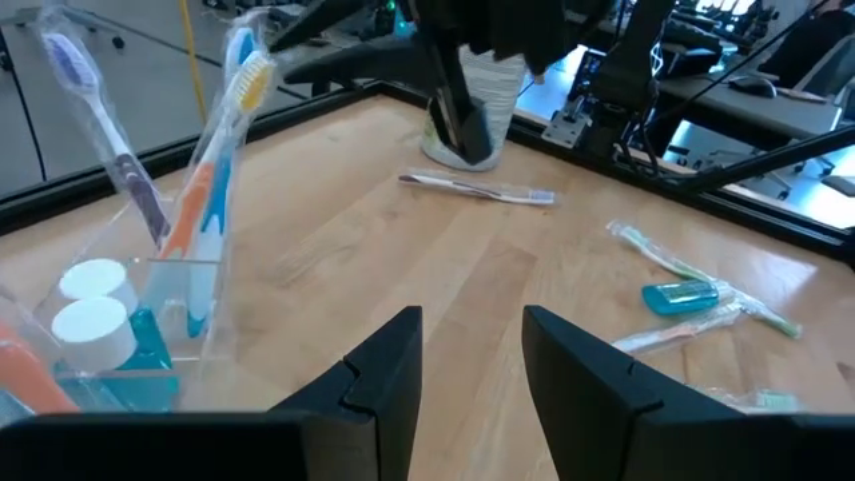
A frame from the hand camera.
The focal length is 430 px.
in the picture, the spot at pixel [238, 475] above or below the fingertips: below
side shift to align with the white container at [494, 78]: right: 6 cm
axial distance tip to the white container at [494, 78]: 43 cm
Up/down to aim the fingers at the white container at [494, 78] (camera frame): up
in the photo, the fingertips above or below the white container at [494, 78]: below
